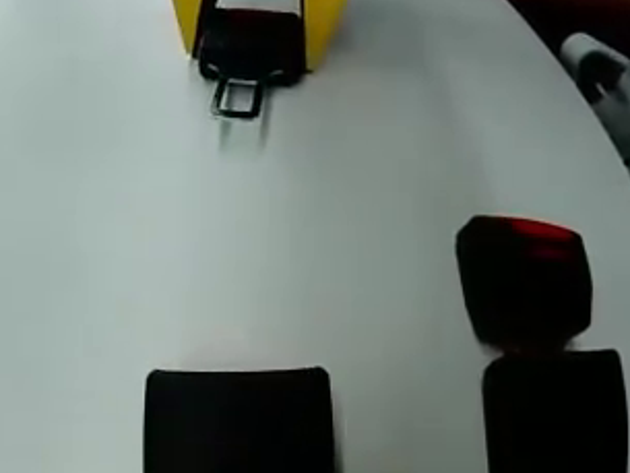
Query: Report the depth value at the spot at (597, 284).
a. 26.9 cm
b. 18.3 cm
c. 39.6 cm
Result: b
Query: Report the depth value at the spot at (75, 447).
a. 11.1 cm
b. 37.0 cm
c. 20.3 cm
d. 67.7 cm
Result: a
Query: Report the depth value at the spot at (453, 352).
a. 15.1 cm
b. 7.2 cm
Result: a
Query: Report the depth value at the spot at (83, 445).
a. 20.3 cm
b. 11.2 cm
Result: b
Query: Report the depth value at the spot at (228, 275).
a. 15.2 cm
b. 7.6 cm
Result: a
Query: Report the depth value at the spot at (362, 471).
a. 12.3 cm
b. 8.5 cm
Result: a
